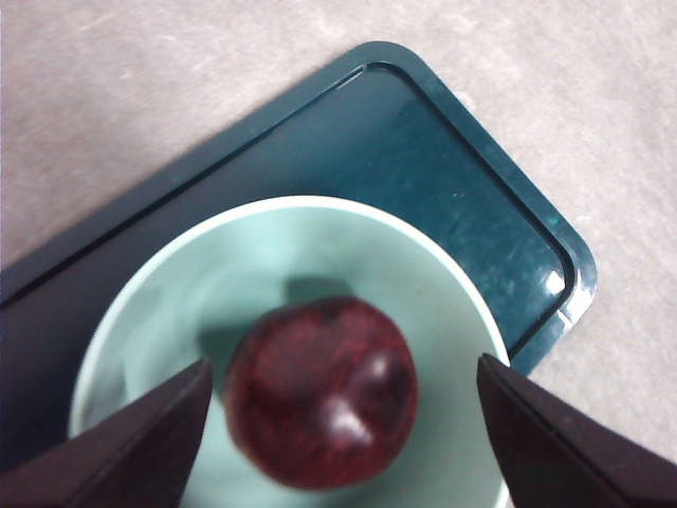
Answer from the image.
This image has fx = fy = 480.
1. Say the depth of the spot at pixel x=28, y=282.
0.174 m
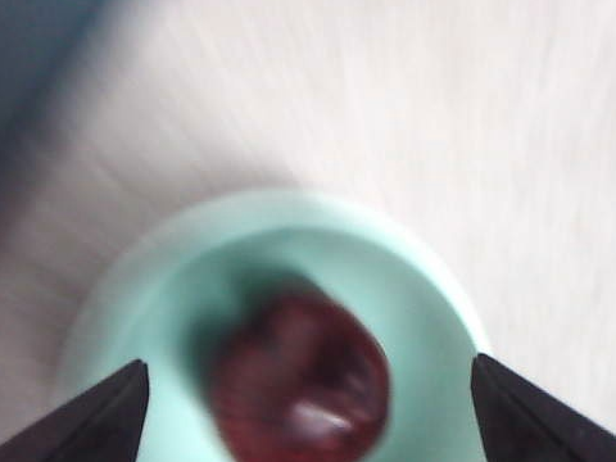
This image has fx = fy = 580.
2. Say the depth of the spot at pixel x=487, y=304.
0.235 m
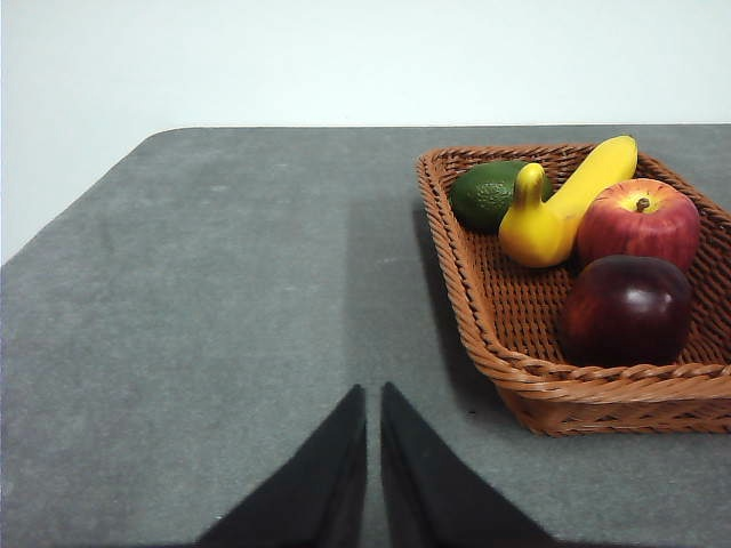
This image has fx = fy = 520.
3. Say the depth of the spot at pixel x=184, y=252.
0.421 m
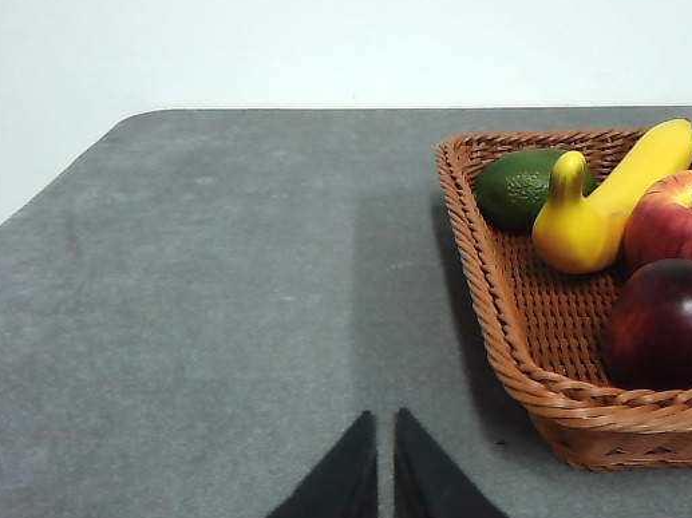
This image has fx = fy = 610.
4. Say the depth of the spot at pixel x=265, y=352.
0.334 m
